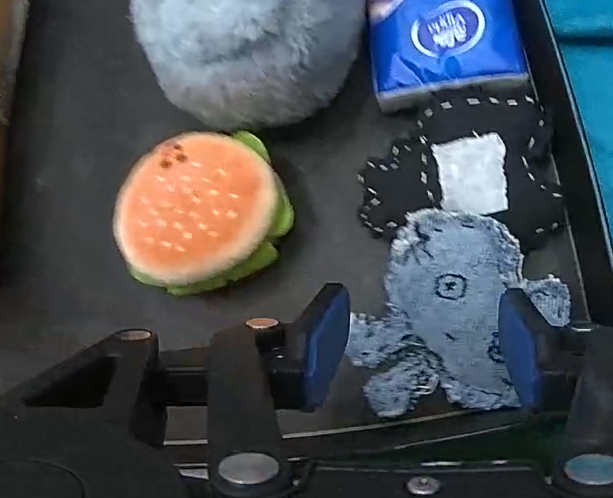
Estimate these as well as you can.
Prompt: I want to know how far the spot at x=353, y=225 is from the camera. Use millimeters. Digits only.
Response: 188

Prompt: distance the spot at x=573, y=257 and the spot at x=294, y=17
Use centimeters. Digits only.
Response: 10.6

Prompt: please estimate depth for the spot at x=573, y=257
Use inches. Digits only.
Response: 6.4

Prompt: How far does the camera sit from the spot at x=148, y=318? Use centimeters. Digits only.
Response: 20.3

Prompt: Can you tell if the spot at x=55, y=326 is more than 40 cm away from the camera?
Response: No.

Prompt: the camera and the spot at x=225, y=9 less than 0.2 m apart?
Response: Yes.

